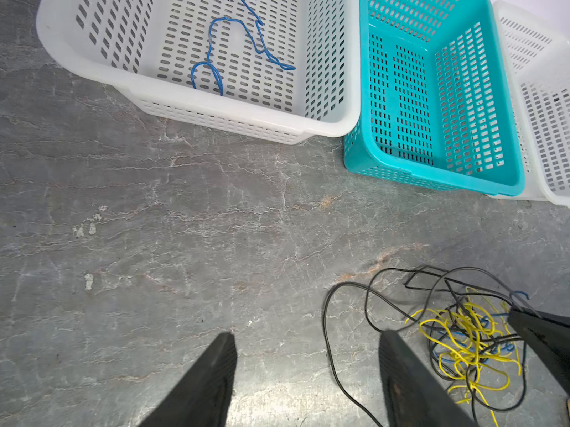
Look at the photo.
<question>So how far away from us is the spot at pixel (x=464, y=279) in this picture?
A. 0.695 m
B. 0.374 m</question>
<answer>B</answer>
<question>From this vantage point, how far off is the spot at pixel (x=114, y=414)?
A. 0.796 m
B. 0.233 m
C. 0.431 m</question>
<answer>B</answer>
<question>Which is the far one, the spot at pixel (x=552, y=141) or the spot at pixel (x=205, y=153)?
A. the spot at pixel (x=205, y=153)
B. the spot at pixel (x=552, y=141)</question>
<answer>B</answer>
<question>I'm trying to figure out how much farther back the spot at pixel (x=298, y=26) is than the spot at pixel (x=150, y=389). Any idea?
A. 0.065 m
B. 0.128 m
C. 0.033 m
D. 0.016 m</question>
<answer>B</answer>
<question>How far back from the lens is the spot at pixel (x=102, y=386)?
A. 1.044 m
B. 0.235 m
C. 2.199 m
D. 0.496 m</question>
<answer>B</answer>
